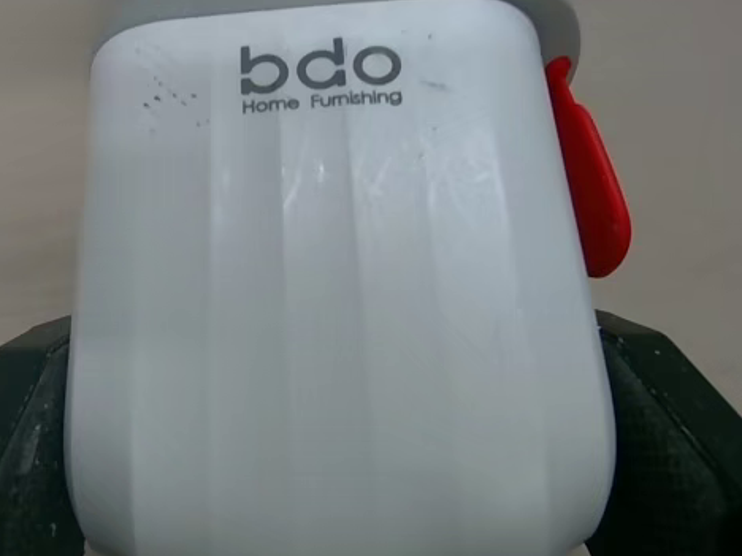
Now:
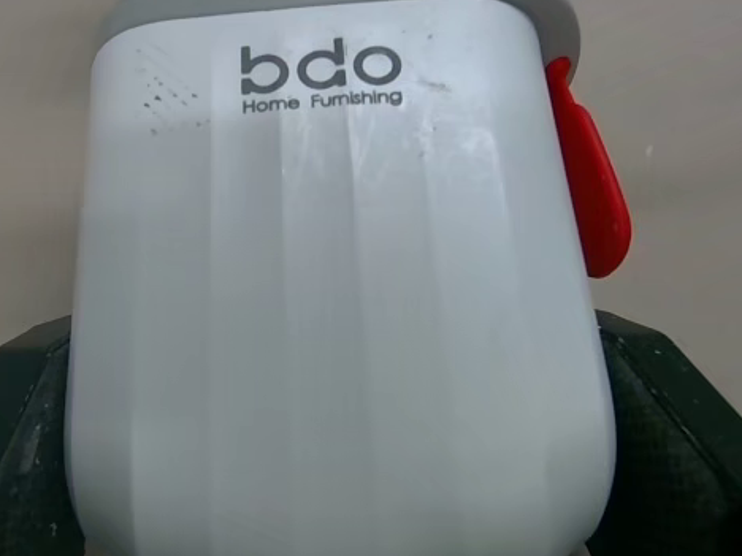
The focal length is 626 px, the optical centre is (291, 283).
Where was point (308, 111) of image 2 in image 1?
moved
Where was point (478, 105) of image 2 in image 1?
moved
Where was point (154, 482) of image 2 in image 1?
moved
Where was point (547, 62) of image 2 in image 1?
on the gripper
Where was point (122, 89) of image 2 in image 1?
moved
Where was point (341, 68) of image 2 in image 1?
moved
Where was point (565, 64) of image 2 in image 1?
on the gripper
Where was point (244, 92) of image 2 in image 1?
moved
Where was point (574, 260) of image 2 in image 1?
on the gripper
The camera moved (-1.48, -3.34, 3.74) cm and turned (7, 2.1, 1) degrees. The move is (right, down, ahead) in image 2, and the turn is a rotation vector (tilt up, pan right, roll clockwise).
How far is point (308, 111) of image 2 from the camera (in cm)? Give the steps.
Same point in image 1: it moved, so can't triangulate
Estimated depth ~ 7.2 cm
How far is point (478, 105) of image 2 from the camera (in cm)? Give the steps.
Same point in image 1: it moved, so can't triangulate
Estimated depth ~ 7.3 cm
